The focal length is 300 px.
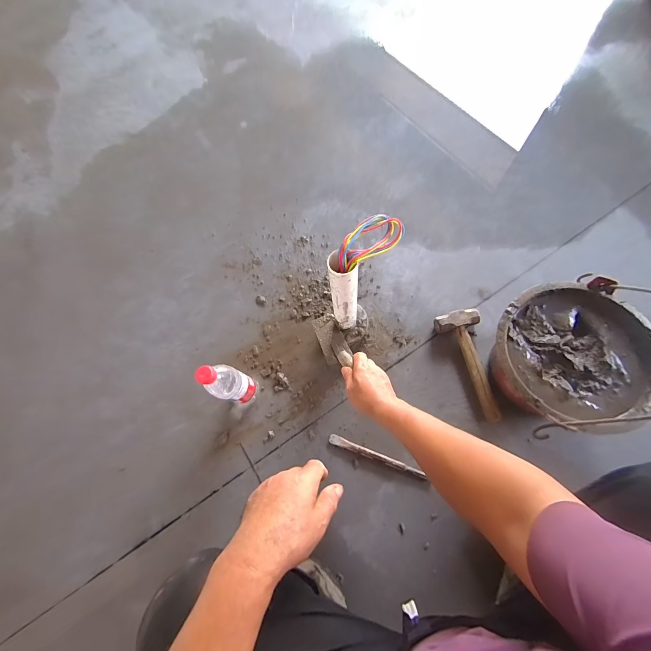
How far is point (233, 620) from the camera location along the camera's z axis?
244 millimetres

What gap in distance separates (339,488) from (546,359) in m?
0.473

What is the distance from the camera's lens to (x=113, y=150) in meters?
1.024

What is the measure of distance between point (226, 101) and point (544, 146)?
1.086m

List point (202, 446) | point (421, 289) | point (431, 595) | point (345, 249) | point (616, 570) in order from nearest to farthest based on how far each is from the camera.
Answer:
point (616, 570) → point (345, 249) → point (431, 595) → point (202, 446) → point (421, 289)

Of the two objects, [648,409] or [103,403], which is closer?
[648,409]

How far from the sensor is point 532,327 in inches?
23.60

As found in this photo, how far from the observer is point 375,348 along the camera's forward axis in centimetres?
73.8

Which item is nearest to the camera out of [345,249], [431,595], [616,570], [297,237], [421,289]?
[616,570]

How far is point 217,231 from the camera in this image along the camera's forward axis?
908mm

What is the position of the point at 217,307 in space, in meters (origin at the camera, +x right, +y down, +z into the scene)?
(-0.294, -0.050, 0.828)

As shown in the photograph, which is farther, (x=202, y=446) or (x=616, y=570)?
(x=202, y=446)

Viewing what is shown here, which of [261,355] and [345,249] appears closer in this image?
[345,249]

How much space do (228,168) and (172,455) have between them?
2.771 feet

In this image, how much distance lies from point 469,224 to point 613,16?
913 mm

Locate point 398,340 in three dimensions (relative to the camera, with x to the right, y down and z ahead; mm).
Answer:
(179, 36, 743)

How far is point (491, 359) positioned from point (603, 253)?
17.57 inches

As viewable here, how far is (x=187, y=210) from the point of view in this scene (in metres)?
0.926

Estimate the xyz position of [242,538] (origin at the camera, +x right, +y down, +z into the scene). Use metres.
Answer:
(-0.079, 0.204, 0.291)

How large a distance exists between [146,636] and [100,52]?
5.934ft

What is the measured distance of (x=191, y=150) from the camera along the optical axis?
101.3 cm

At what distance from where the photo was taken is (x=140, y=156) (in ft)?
3.320

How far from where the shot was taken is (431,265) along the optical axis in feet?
2.648
